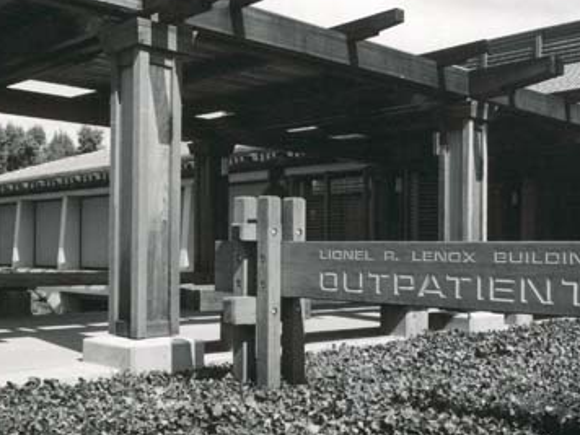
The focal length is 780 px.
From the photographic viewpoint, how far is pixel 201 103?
12193 millimetres

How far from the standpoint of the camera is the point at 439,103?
10.6 m

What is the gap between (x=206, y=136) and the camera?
1305 cm

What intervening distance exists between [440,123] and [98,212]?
1719 centimetres

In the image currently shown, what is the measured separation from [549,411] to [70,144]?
60.2 metres

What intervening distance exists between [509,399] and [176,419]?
2308mm

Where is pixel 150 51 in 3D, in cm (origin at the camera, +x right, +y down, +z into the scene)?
(-125, -148, 689)

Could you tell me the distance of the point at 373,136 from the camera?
565 inches

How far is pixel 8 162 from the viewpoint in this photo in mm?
59034

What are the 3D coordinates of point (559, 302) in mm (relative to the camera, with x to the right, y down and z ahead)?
(1461, 461, 4346)

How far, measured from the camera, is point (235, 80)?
1033cm

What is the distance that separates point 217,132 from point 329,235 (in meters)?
7.16

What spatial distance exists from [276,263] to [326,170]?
14.1 meters

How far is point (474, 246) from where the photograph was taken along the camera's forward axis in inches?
188

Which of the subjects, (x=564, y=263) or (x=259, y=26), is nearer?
(x=564, y=263)

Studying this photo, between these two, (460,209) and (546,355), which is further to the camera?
(460,209)

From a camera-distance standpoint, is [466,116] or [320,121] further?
[320,121]

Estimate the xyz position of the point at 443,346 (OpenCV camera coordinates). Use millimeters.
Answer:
(1602, 1349, 8285)

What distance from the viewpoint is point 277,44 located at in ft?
26.2

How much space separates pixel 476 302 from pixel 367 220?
45.3ft

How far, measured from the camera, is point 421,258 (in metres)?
5.03

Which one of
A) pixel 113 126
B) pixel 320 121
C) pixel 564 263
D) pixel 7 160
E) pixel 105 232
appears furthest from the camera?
pixel 7 160

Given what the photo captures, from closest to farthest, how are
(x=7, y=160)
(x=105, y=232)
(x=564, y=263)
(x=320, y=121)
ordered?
(x=564, y=263) → (x=320, y=121) → (x=105, y=232) → (x=7, y=160)
